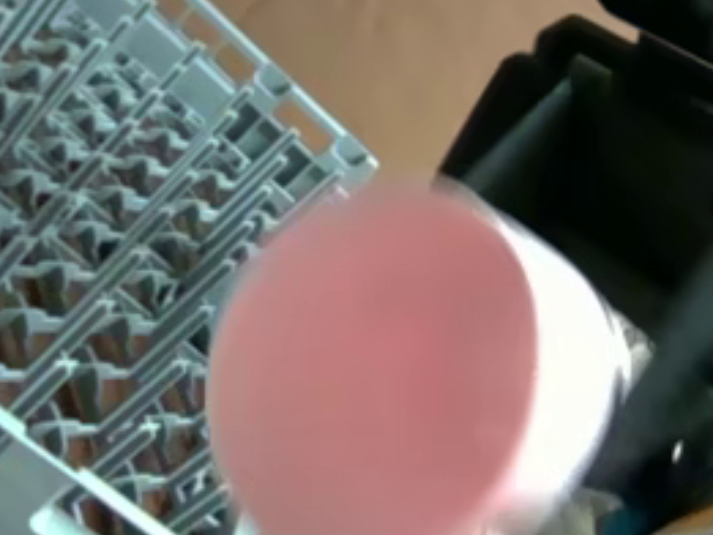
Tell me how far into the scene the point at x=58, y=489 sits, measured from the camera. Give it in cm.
about 39.4 centimeters
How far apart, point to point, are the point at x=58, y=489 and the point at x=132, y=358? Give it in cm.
about 18.4 centimeters
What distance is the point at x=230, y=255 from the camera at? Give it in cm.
about 67.5 centimeters
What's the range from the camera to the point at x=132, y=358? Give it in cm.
about 57.3 centimeters
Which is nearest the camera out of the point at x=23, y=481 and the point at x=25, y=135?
the point at x=23, y=481
